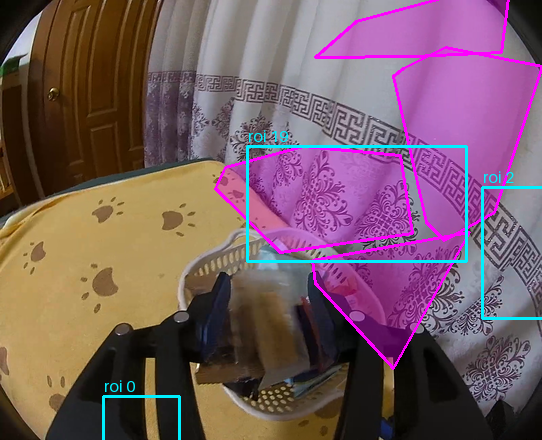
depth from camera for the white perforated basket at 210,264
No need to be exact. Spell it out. Nineteen centimetres
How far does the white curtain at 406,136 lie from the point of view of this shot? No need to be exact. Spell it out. Twenty-two centimetres
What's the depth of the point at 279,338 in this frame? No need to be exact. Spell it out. Twelve centimetres
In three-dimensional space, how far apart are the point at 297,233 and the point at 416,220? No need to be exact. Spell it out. Nineteen centimetres
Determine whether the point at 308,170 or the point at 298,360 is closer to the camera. The point at 298,360
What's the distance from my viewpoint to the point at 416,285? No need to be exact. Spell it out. Twenty-one centimetres
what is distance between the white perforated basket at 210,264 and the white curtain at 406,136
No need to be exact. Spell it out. Twenty-nine centimetres
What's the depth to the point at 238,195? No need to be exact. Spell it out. Thirty-eight centimetres
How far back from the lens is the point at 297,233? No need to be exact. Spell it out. Twenty-three centimetres
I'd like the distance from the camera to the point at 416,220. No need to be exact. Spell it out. Twenty-six centimetres
